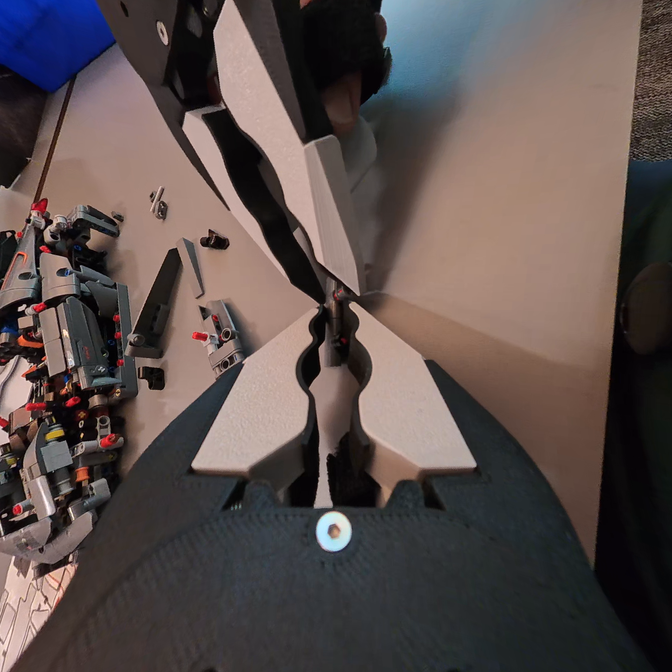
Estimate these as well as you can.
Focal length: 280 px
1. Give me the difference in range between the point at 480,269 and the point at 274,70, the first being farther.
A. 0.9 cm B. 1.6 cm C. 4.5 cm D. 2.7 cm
C
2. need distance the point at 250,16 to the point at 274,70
1.3 cm
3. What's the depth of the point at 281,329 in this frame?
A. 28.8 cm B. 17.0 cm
B
